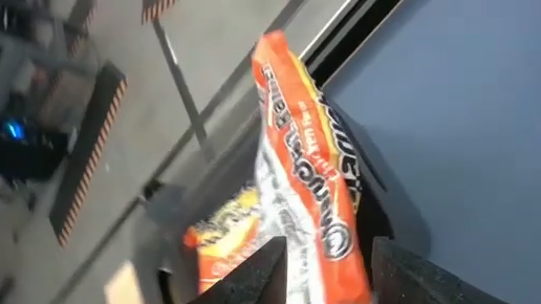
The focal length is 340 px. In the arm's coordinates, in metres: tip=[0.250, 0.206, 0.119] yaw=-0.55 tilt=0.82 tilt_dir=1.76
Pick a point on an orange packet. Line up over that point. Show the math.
Orange packet: pixel (307, 226)
Where the gripper would land: (358, 253)
Error right in the image ≈ -0.023 m
Error up in the image ≈ 0.012 m
Image right, in the arm's axes = (cos(yaw), sin(yaw)) = (cos(-0.55), sin(-0.55)) = (0.853, -0.523)
Image up, in the arm's axes = (-sin(yaw), cos(yaw)) = (0.523, 0.853)
Move = error right · image right + error up · image up = -0.023 · (0.853, -0.523) + 0.012 · (0.523, 0.853) = (-0.013, 0.022) m
Goal = tip + move = (0.250, 0.206) + (-0.013, 0.022) = (0.237, 0.228) m
Distance to move = √((-0.013)² + 0.022²) = 0.026 m
Lined up before moving (within 0.02 m)? 0.026 ≥ 0.02, so no
